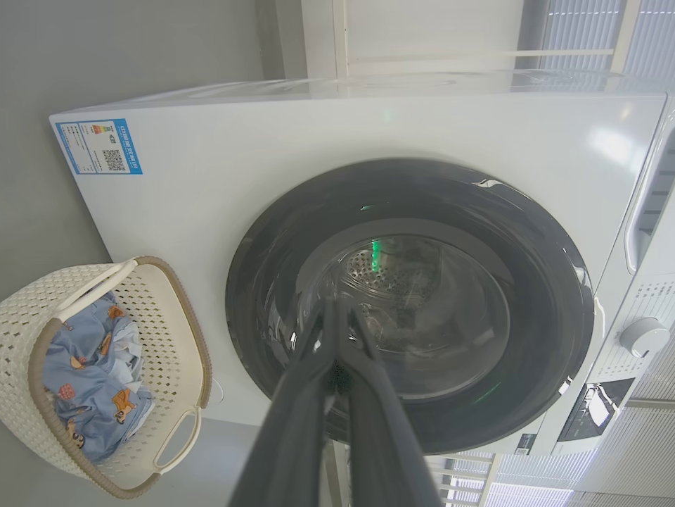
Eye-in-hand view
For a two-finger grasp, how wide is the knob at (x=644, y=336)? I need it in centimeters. approx. 5.0 cm
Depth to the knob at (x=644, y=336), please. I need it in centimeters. approx. 40.8 cm
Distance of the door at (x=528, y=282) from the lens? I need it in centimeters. approx. 38.5 cm
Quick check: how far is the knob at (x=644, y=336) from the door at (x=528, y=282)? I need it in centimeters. approx. 17.6 cm
